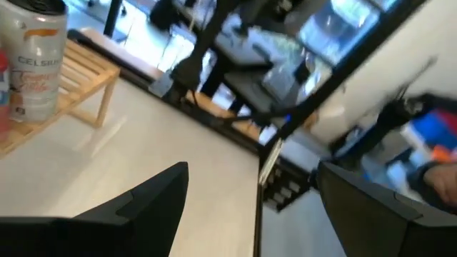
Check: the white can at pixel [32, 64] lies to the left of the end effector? Yes
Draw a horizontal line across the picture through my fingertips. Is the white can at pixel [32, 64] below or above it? Above
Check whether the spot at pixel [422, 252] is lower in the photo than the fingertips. Yes
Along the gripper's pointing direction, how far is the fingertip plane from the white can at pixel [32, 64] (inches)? 6.3in
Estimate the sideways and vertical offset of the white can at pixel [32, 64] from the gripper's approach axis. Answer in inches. 8.8in to the left, 1.5in up
